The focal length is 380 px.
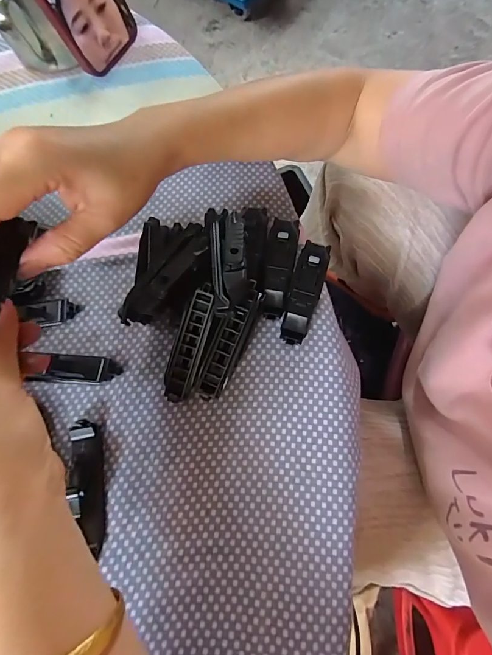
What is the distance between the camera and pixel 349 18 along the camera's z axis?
1.356 metres

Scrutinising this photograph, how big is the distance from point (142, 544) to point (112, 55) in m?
0.413

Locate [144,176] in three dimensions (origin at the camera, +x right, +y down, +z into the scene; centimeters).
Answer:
(-5.7, -8.8, 20.9)

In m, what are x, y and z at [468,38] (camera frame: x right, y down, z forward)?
(0.919, -1.193, 1.302)

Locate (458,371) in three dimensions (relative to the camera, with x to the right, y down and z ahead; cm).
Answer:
(16.1, 3.1, 27.7)

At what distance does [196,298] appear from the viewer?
0.246m

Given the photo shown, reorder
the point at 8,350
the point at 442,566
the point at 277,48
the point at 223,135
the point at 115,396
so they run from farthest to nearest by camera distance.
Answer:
the point at 277,48 → the point at 442,566 → the point at 115,396 → the point at 223,135 → the point at 8,350

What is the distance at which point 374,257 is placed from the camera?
399 mm

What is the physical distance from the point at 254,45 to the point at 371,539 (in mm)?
1684

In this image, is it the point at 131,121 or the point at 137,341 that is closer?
the point at 131,121

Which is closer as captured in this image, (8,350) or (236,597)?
(8,350)

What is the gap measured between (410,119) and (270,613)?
0.330 m

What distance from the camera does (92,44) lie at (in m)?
0.322

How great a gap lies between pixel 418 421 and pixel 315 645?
16.2 centimetres

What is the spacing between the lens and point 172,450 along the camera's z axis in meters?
0.265

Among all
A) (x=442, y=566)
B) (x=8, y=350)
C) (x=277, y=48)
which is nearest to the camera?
(x=8, y=350)

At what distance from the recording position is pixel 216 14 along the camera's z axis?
145.0 cm

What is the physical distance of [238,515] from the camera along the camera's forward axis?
0.834ft

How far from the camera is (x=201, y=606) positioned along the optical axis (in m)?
0.249

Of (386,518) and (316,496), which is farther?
(386,518)

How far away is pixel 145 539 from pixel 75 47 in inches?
15.47

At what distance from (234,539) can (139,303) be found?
156mm

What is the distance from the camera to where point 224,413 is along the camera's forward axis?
267mm
